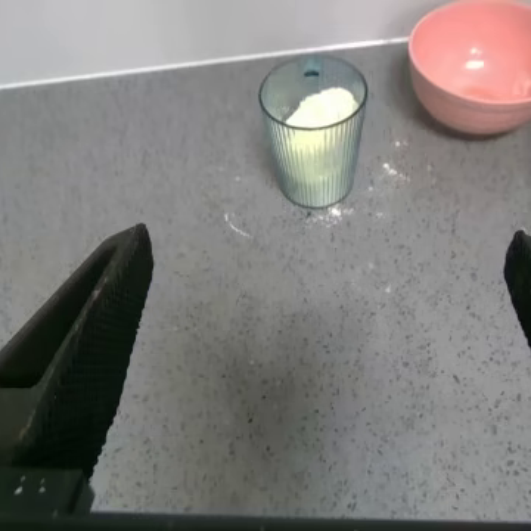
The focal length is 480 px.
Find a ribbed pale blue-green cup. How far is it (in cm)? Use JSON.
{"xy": [313, 149], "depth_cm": 36.8}
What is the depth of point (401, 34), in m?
0.558
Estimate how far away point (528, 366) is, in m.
0.355
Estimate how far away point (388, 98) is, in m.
0.511
